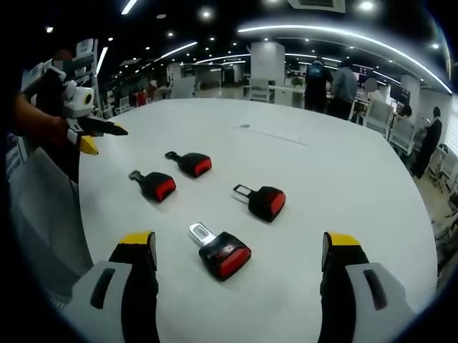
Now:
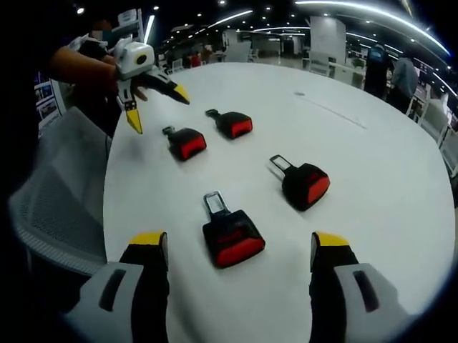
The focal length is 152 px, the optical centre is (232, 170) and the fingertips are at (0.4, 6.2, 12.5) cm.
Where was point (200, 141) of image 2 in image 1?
[170, 182]
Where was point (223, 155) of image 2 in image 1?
[192, 192]
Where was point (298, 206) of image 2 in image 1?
[266, 219]
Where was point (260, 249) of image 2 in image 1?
[249, 256]
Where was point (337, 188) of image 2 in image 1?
[293, 201]
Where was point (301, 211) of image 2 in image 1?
[269, 222]
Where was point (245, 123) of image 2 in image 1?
[205, 162]
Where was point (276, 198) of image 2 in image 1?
[246, 217]
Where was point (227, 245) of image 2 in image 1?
[224, 258]
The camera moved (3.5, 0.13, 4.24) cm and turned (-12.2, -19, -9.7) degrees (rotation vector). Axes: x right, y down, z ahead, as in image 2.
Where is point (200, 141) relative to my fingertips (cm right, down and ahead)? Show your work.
Match in image 1: (170, 182)
Lens distortion: too large to triangulate
Estimated depth ≈ 25.3 cm
Right of the camera ≈ -5.6 cm
Down from the camera ≈ -5.0 cm
From the fingertips = (right, down, depth) - fingertips = (-5.6, -5.0, 25.3) - (0.4, 6.2, 12.5) = (-6.0, -11.2, 12.8) cm
Between the fingers? no
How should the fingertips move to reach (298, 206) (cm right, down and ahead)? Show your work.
Match in image 1: (266, 219)
Lens distortion: too large to triangulate
Estimated depth ≈ 16.8 cm
Right of the camera ≈ 8.0 cm
Down from the camera ≈ 4.4 cm
From the fingertips = (right, down, depth) - fingertips = (8.0, 4.4, 16.8) - (0.4, 6.2, 12.5) = (7.6, -1.8, 4.3) cm
Between the fingers? no
